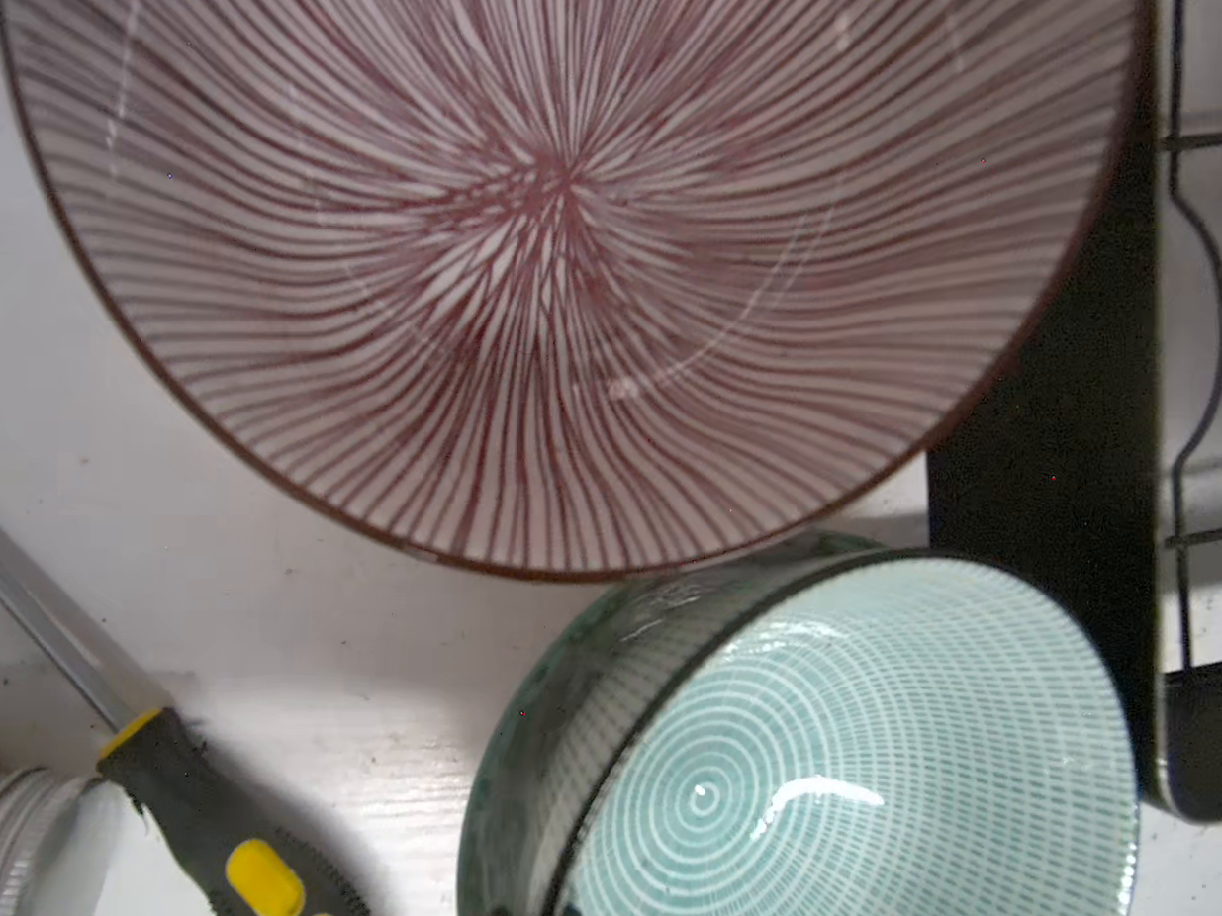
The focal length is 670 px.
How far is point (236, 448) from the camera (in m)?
0.068
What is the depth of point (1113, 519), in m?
0.115
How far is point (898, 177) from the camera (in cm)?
8.8
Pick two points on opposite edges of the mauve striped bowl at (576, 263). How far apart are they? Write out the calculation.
Actual span ~ 9.8 cm
Edge pixels: (92, 277), (1056, 277)
Span in the image = 1056 - 92 = 964 px
